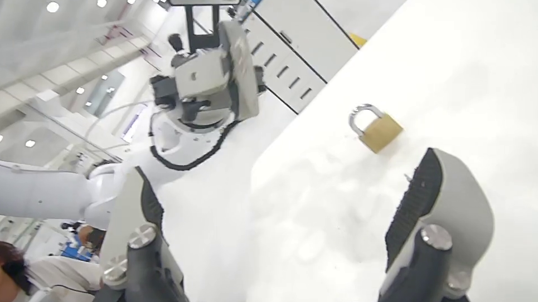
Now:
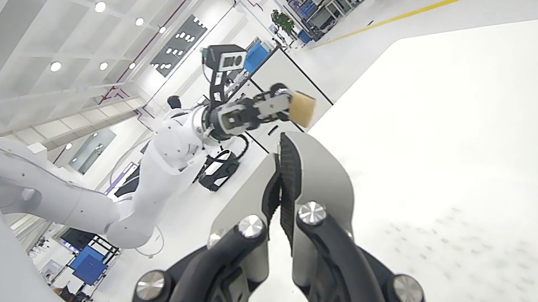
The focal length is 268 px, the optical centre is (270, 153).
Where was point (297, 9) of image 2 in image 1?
out of view
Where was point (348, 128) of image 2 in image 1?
[384, 91]
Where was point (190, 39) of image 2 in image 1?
out of view
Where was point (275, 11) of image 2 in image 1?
out of view
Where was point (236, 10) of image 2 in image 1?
out of view
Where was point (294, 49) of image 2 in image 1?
out of view
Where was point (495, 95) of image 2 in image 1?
out of view
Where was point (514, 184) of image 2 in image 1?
out of view
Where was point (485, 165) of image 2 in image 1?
out of view
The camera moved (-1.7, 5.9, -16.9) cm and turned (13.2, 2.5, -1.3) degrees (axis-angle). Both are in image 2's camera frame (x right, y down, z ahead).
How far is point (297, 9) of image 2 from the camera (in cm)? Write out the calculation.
Same point in image 1: out of view, so can't triangulate
Estimated depth ≈ 587.1 cm
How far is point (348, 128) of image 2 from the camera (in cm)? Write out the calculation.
Same point in image 1: (384, 91)
Lens distortion: small
Corrected for the turn = (384, 91) rotated by (-13.2, -2.5, 1.3) degrees = (368, 157)
Shift in y = 157 − 128 = 29 px
Pixels from centre = 157 − 153 = 4 px
Depth = (focal length × move down − pixels from centre × move ahead) ÷ shift = (268 × 5.9 − 4 × (-16.9)) ÷ 29 = (1581.2 − (-67.6)) ÷ 29 = 1648.8 ÷ 29 = 56.9 cm
